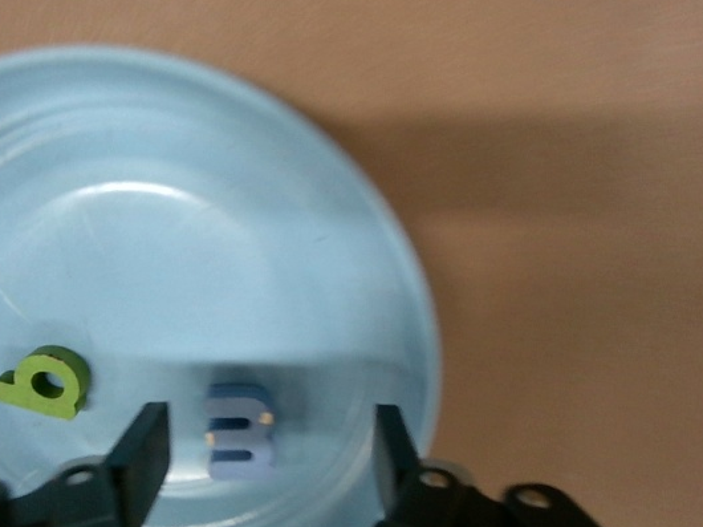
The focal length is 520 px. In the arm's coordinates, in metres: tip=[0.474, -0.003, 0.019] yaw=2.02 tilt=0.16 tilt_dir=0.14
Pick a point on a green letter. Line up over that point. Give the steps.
Green letter: pixel (41, 381)
Spot straight below the gripper: (274, 421)
Offset right in the picture ≈ -0.082 m
Offset up in the picture ≈ 0.014 m
Picture right, in the arm's axes = (cos(yaw), sin(yaw)) = (cos(2.02), sin(2.02)) = (-0.434, 0.901)
Picture up, in the arm's axes = (-sin(yaw), cos(yaw)) = (-0.901, -0.434)
Move = offset right × picture right + offset up × picture up = -0.082 × (-0.434, 0.901) + 0.014 × (-0.901, -0.434) = (0.023, -0.080) m
Target = tip + move = (0.474, -0.003) + (0.023, -0.080) = (0.497, -0.083) m
Distance to move = √(0.023² + (-0.080)²) = 0.083 m
Already lined up (within 0.02 m)? 0.083 ≥ 0.02, so no
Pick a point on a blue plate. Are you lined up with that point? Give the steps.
Blue plate: pixel (312, 193)
Spot straight below the gripper: (274, 421)
Offset right in the picture ≈ 0.015 m
Offset up in the picture ≈ 0.079 m
Picture right, in the arm's axes = (cos(yaw), sin(yaw)) = (cos(2.02), sin(2.02)) = (-0.434, 0.901)
Picture up, in the arm's axes = (-sin(yaw), cos(yaw)) = (-0.901, -0.434)
Move = offset right × picture right + offset up × picture up = 0.015 × (-0.434, 0.901) + 0.079 × (-0.901, -0.434) = (-0.078, -0.021) m
Target = tip + move = (0.474, -0.003) + (-0.078, -0.021) = (0.396, -0.024) m
Distance to move = √((-0.078)² + (-0.021)²) = 0.081 m
Lined up (within 0.02 m)? 0.081 ≥ 0.02, so no
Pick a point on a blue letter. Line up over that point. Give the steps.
Blue letter: pixel (239, 429)
Spot straight below the gripper: (274, 421)
Offset right in the picture ≈ -0.012 m
Offset up in the picture ≈ -0.002 m
Picture right, in the arm's axes = (cos(yaw), sin(yaw)) = (cos(2.02), sin(2.02)) = (-0.434, 0.901)
Picture up, in the arm's axes = (-sin(yaw), cos(yaw)) = (-0.901, -0.434)
Move = offset right × picture right + offset up × picture up = -0.012 × (-0.434, 0.901) + (-0.002) × (-0.901, -0.434) = (0.007, -0.010) m
Target = tip + move = (0.474, -0.003) + (0.007, -0.010) = (0.481, -0.013) m
Distance to move = √(0.007² + (-0.010)²) = 0.012 m
Already lined up (within 0.02 m)? 0.012 < 0.02, so yes
